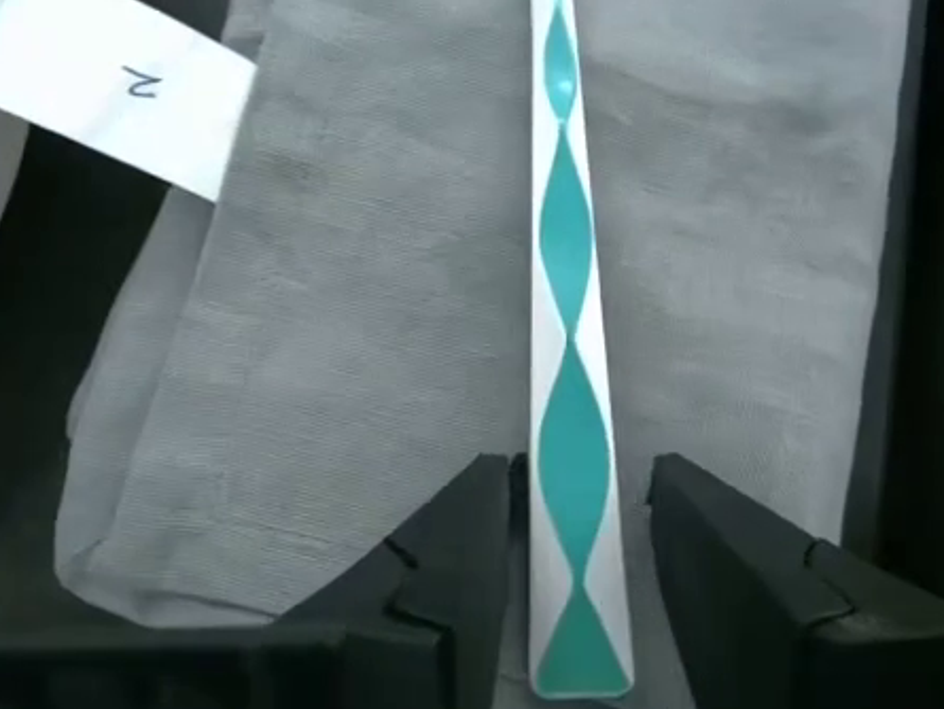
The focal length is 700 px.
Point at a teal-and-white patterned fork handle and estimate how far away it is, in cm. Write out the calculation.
Pixel: (571, 398)
Edges: (581, 66), (581, 699)
Apparent size = 699 - 66 = 633 px
True size ≈ 10.5 cm
Distance = focal length × true size / apparent size = 700 × 10.5 / 633 = 11.6 cm
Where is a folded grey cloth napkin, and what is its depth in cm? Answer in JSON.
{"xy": [342, 310], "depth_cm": 11.6}
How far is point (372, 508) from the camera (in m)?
0.114
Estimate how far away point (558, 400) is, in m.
0.107
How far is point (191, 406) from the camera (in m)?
0.116
